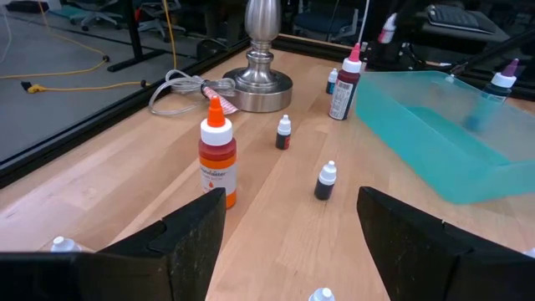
Input: If the picture were rotated 90 degrees to the right, would the orange-topped bottle @ (216, 142) sit above or below the pink-topped bottle @ (348, 78)?
Output: Above.
Input: If the lens is focused on the pink-topped bottle @ (348, 78), should I tell the photographer to turn the focus nearer or farther to sharpen the orange-topped bottle @ (216, 142)?
Output: Nearer.
Input: If the pink-topped bottle @ (348, 78) were pushed straight toward the orange-topped bottle @ (216, 142), which way would it move from the camera's view, left or right?
Output: Left.
Input: Pulled directly away from the camera, would the tiny bottle @ (285, 124) lead the way ahead of the orange-topped bottle @ (216, 142)?
Output: Yes.
Input: With y pointing up, when moving the mouse from the tiny bottle @ (285, 124) to the pink-topped bottle @ (348, 78), is the vertical offset negative or positive?
Output: Positive.
